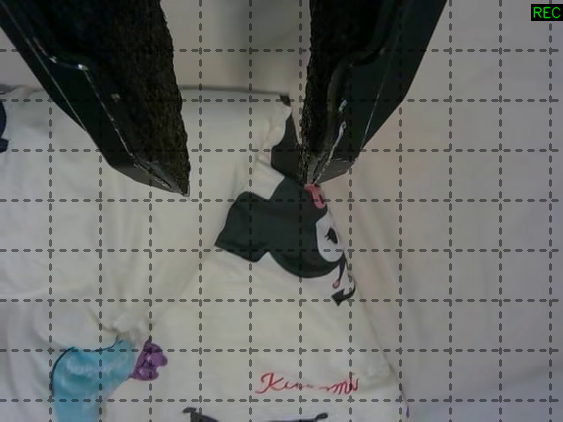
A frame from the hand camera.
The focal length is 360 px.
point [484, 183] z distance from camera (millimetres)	414
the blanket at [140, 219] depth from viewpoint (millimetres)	273
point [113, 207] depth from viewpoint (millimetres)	264
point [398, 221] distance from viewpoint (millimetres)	427
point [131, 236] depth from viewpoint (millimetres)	277
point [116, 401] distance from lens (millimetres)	456
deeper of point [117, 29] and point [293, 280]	point [293, 280]
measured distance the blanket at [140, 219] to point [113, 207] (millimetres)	21
